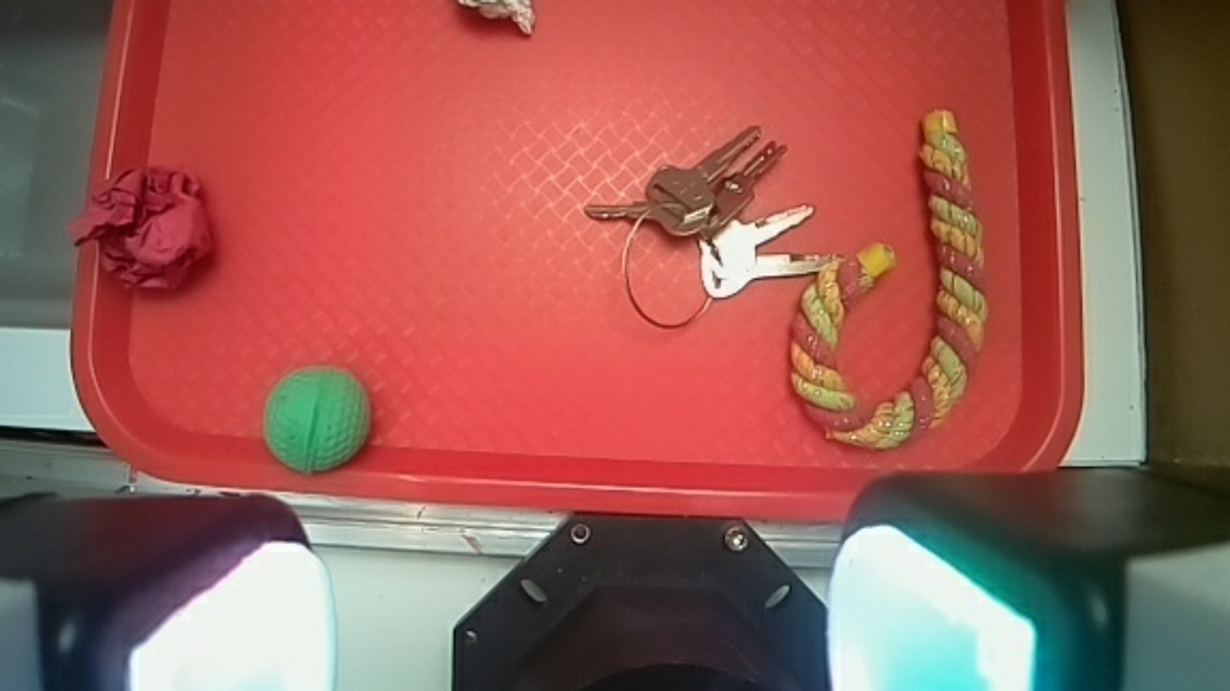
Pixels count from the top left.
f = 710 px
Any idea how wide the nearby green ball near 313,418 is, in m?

roughly 0.040 m

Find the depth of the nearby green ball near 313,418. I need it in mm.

265 mm.

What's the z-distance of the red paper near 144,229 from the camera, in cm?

27.2 cm, roughly.

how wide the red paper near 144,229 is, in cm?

My estimate is 4.5 cm.

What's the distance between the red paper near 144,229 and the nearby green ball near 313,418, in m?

approx 0.101 m

